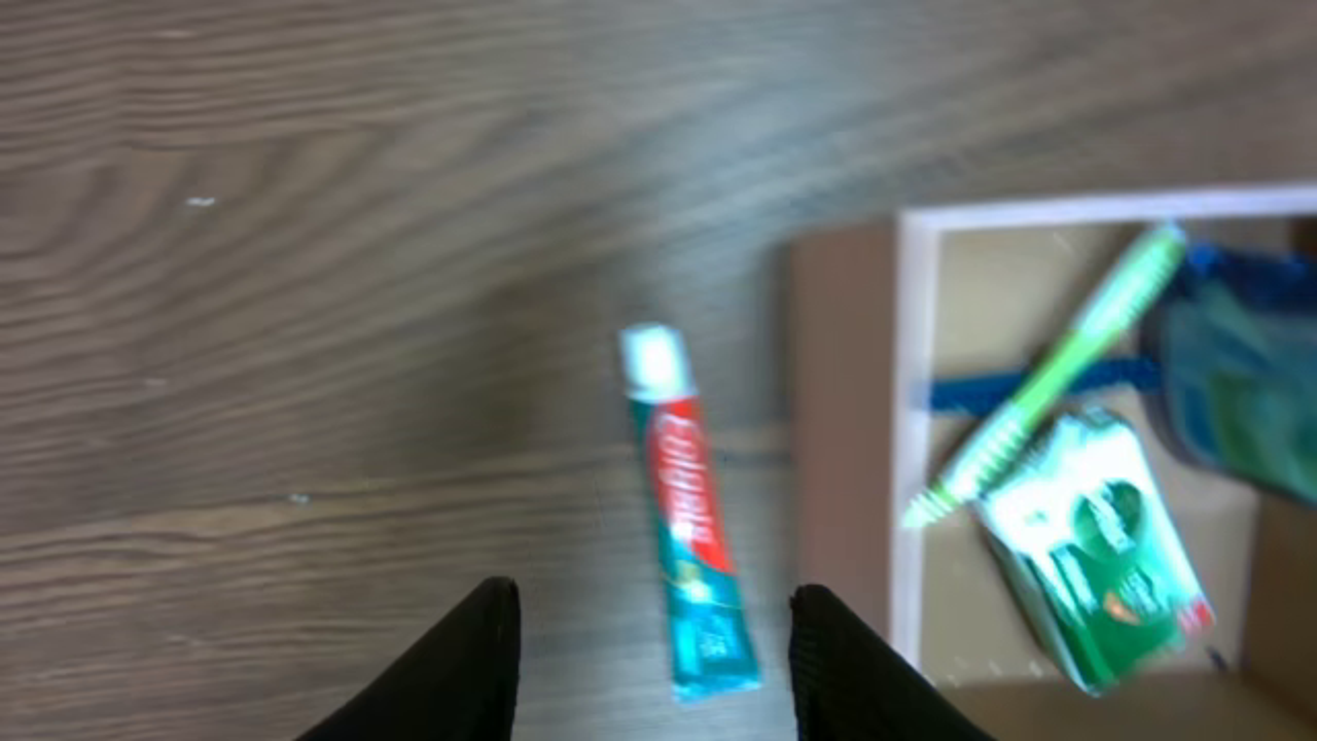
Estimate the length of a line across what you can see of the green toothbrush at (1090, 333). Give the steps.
True size ≈ 13.3 cm
Opposite edges: (925, 526), (1179, 229)
Size in pixels = √((1179 − 925)² + (526 − 229)²) = 391 px
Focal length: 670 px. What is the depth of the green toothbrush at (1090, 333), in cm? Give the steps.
Depth = focal length × true size / size in pixels = 670 × 13.3 / 391 = 22.8 cm
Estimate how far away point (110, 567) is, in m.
0.247
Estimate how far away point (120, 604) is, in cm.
24.9
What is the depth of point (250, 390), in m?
0.237
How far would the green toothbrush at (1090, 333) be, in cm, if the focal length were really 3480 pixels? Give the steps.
Depth = focal length × true size / size in pixels = 3480 × 13.3 / 391 = 118.4 cm
